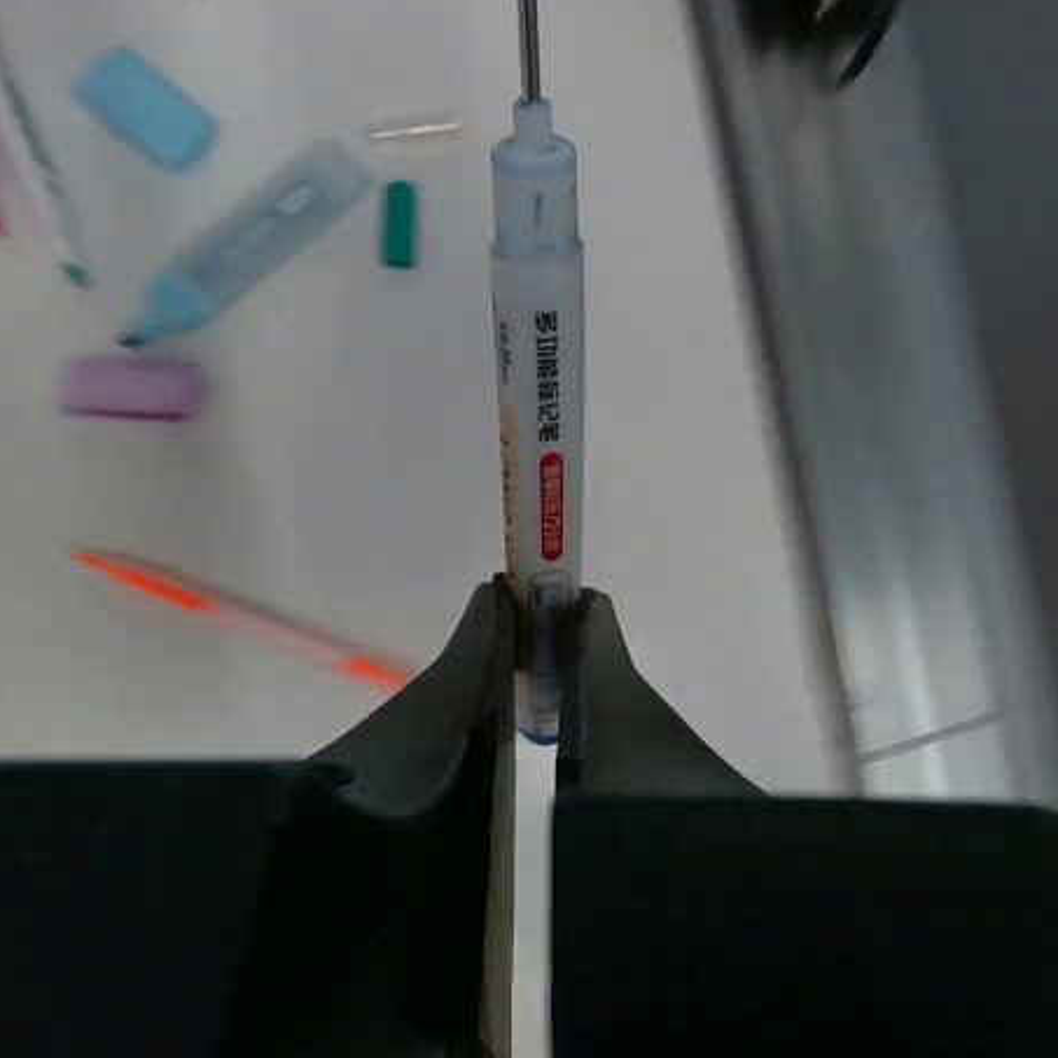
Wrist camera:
### Along its longest axis, how long is the lilac cap in cm? A rough figure will do. Don't use digits.
Four centimetres

### What's the minimum gripper opening that fits around the lilac cap in cm? A rough figure will do. Don't use digits.
Two centimetres

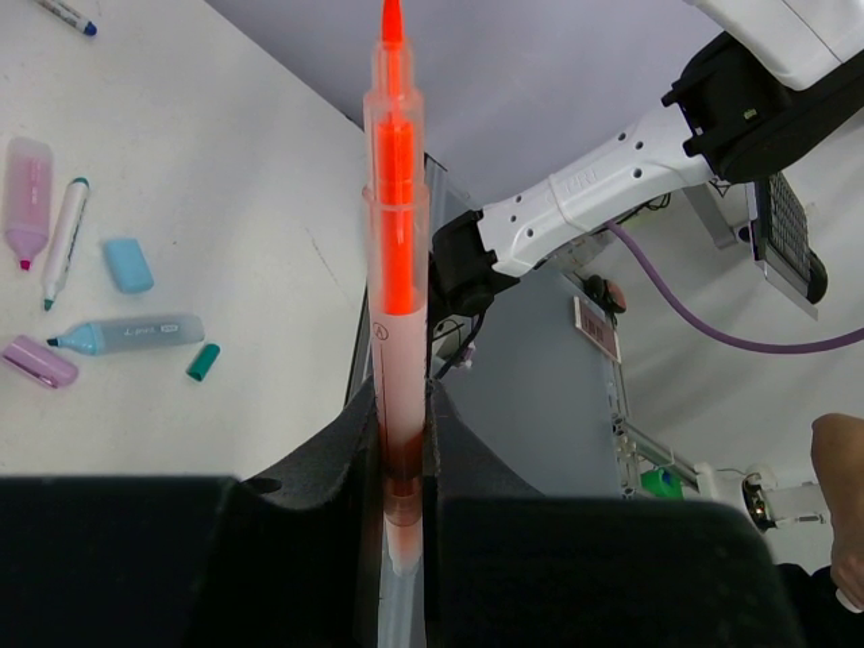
### Along its longest axis, how long is the light blue cap near [124, 257] in cm? A rough figure will do. Don't use digits.
Five centimetres

